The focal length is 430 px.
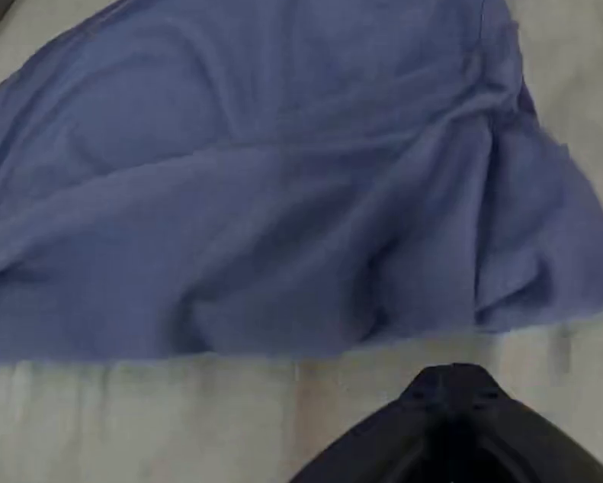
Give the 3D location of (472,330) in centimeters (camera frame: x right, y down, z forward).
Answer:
(6.0, 3.4, 14.8)

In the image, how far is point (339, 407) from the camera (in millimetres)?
162

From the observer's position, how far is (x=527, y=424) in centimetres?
7.3

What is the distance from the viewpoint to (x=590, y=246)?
0.443 ft

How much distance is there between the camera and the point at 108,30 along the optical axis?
38.2cm

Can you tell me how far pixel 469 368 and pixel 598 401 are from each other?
6.4 centimetres

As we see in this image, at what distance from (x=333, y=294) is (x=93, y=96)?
0.979 feet

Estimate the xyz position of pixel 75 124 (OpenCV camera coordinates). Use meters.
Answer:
(-0.201, -0.090, 0.343)

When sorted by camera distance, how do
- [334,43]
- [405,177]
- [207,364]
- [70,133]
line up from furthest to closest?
[70,133] > [334,43] > [207,364] > [405,177]

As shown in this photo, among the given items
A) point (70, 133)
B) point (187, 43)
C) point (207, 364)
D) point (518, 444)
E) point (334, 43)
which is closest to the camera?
point (518, 444)

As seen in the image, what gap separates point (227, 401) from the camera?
0.608ft

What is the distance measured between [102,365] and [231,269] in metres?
0.10

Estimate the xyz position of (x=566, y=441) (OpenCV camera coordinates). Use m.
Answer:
(0.046, 0.040, 0.065)

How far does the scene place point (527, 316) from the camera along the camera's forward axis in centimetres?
13.8

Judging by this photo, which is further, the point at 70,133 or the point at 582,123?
the point at 70,133

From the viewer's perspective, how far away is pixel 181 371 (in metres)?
0.20

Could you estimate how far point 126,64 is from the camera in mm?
339

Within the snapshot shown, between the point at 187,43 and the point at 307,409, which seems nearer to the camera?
the point at 307,409

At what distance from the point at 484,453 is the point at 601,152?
0.14 metres

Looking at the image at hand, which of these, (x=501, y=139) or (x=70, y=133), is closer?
(x=501, y=139)

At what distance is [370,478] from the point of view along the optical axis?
0.07 metres
